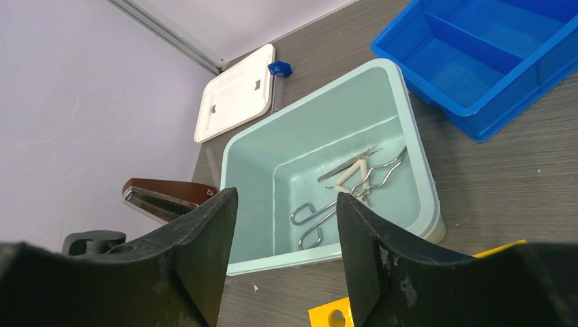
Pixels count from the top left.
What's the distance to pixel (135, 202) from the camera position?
22.0 in

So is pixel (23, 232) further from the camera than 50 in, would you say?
no

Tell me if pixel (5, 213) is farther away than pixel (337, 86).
yes

